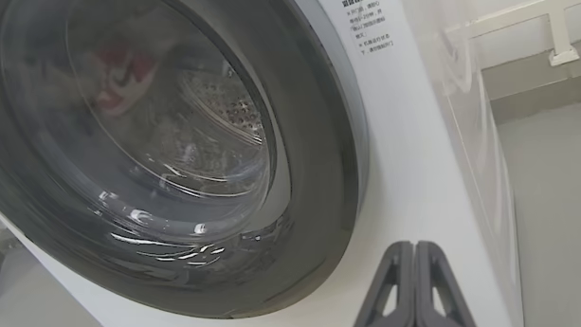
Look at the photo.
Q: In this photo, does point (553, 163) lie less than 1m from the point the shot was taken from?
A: yes
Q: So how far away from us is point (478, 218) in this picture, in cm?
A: about 42.5cm
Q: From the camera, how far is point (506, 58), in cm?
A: about 108.7cm
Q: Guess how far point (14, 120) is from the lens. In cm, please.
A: about 55.3cm
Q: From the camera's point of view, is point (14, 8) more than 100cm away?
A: no
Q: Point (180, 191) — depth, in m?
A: about 0.568m
